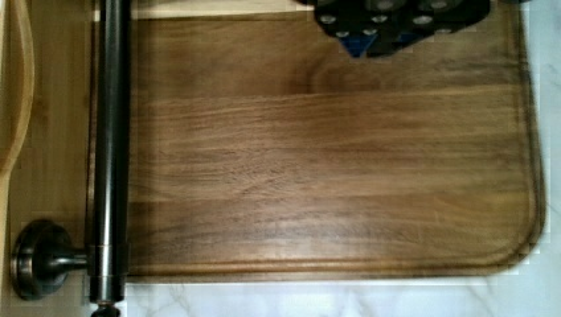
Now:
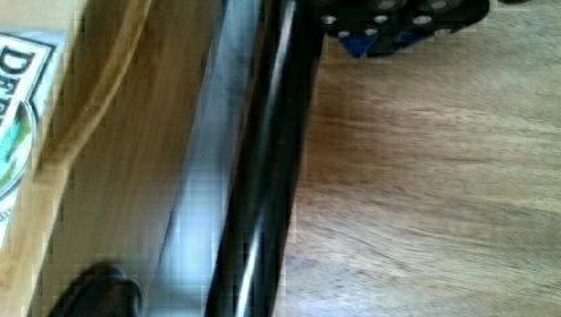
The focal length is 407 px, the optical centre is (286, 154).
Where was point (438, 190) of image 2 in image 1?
[183, 149]
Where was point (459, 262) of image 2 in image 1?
[198, 187]
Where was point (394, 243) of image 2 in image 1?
[161, 184]
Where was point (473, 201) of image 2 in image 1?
[203, 151]
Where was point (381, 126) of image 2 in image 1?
[146, 117]
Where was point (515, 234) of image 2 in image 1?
[227, 165]
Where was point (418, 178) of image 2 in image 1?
[171, 144]
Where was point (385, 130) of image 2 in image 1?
[149, 119]
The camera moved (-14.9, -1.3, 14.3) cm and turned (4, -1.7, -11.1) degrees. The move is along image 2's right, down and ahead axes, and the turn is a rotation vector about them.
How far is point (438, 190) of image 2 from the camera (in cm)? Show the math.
In image 1: (183, 149)
Lens distortion: small
Without the rotation = (183, 149) rotated by (-4, 1.7, 11.1) degrees = (196, 159)
Shift in x = 196 − 438 = -242 px
Pixels from centre = 196 − 286 = -90 px
Depth = (focal length × move right − pixels from centre × move ahead) ÷ shift = (407 × (-14.9) − (-90) × 14.3) ÷ (-242) = (-6064.3 − (-1287)) ÷ (-242) = -4777.3 ÷ (-242) = 19.7 cm
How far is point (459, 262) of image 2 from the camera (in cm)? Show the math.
In image 1: (198, 187)
Lens distortion: small
Without the rotation = (198, 187) rotated by (-4, 1.7, 11.1) degrees = (203, 199)
Shift in x = 203 − 459 = -256 px
Pixels from centre = 203 − 286 = -83 px
Depth = (focal length × move right − pixels from centre × move ahead) ÷ shift = (407 × (-14.9) − (-83) × 14.3) ÷ (-256) = (-6064.3 − (-1186.9)) ÷ (-256) = -4877.4 ÷ (-256) = 19.1 cm
